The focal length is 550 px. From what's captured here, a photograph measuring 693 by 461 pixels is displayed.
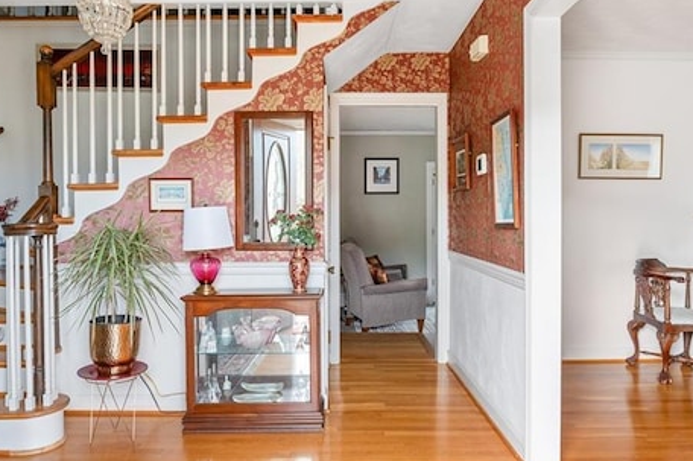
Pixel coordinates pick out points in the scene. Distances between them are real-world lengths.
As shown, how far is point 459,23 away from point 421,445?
2669mm

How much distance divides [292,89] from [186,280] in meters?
1.36

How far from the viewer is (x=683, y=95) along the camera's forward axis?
4505 millimetres

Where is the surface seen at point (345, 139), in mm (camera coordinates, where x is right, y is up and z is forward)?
(-12, 1248, 7479)

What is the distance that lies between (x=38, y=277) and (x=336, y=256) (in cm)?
226

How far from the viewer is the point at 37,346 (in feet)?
10.1

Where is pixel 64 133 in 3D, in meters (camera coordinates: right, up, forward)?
(-1.73, 0.60, 3.36)

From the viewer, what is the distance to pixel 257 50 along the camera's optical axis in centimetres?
332

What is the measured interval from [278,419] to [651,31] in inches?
144

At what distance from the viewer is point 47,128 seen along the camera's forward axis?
344cm

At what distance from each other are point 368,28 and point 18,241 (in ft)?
7.78

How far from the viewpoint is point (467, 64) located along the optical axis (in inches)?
150

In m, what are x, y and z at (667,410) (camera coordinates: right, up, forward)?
(2.02, -1.12, 3.49)

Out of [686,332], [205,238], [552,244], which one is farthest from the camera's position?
[686,332]

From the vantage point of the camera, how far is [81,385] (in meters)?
3.43

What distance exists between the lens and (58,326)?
11.1ft

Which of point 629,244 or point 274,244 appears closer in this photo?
point 274,244

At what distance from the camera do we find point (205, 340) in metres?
3.23

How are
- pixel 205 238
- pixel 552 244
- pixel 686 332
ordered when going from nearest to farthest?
1. pixel 552 244
2. pixel 205 238
3. pixel 686 332

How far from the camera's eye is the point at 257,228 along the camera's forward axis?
3449 mm

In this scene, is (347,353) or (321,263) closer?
(321,263)

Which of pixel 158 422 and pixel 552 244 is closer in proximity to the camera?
pixel 552 244

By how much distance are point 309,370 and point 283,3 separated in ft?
7.39
